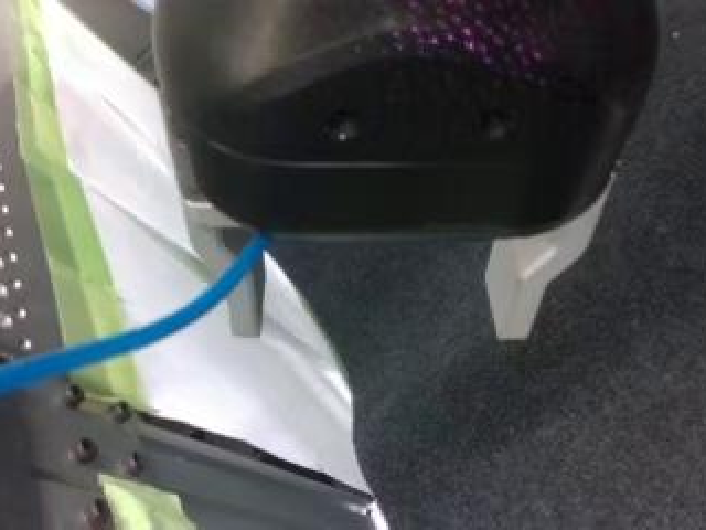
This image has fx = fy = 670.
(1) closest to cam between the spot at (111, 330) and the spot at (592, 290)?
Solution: the spot at (111, 330)
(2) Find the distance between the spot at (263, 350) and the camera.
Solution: approx. 58.7 centimeters
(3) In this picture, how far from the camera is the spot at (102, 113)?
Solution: approx. 65.3 centimeters
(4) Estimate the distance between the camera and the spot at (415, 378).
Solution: approx. 64.9 centimeters
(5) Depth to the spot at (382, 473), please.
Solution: approx. 58.4 centimeters
